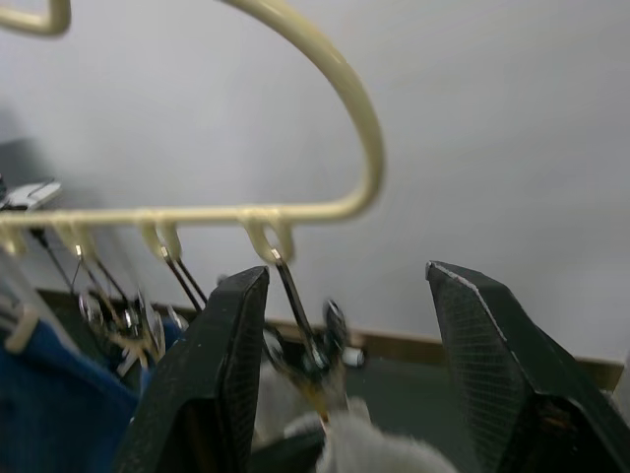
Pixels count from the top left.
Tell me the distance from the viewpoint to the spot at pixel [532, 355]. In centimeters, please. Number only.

6.4

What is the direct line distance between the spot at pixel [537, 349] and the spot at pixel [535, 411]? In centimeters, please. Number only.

1.0

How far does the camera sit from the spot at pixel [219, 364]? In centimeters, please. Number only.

6.4

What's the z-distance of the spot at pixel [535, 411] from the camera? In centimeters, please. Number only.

6.0

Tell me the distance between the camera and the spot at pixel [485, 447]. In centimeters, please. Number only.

7.2

